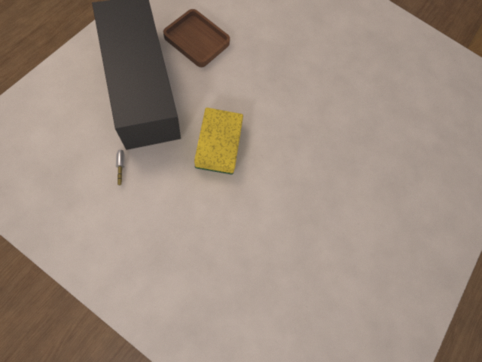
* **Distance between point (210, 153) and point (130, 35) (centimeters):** 22.3
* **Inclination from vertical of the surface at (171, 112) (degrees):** 90
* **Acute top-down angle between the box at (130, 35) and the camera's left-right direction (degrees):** 74
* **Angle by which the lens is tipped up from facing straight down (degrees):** 20
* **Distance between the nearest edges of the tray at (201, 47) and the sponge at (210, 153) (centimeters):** 10.0
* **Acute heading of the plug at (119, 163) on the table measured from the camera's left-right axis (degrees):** 85
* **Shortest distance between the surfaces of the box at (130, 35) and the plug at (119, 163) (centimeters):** 0.4
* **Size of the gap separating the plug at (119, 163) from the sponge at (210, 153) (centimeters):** 10.8
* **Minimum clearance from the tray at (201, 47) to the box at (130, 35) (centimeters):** 1.4
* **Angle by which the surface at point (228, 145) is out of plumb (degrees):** 90
